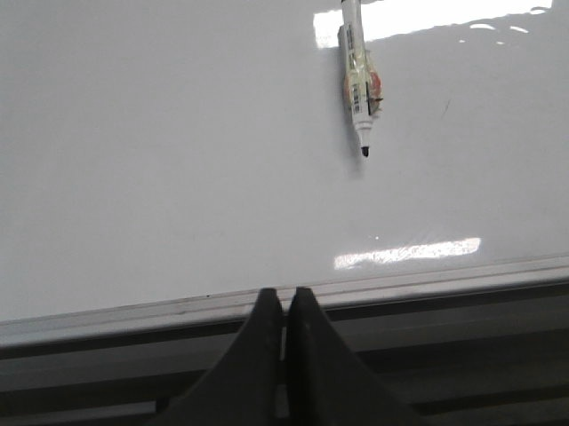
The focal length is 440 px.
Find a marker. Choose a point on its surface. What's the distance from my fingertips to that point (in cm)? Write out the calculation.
Where the fingertips would meet: at (283, 319), depth ≈ 11.6 cm
Marker: at (362, 83), depth ≈ 33.4 cm
Forward = object depth − fingertip depth = 33.4 − 11.6 = 21.8 cm
Right of the fingertips ≈ 5.9 cm
Down from the fingertips ≈ -11.8 cm
Total distance = √(forward² + right² + down²) = √(21.8² + 5.9² + (-11.8)²) = 25.5 cm
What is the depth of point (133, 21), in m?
0.382
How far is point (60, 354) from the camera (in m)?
0.326
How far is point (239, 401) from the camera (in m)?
0.066
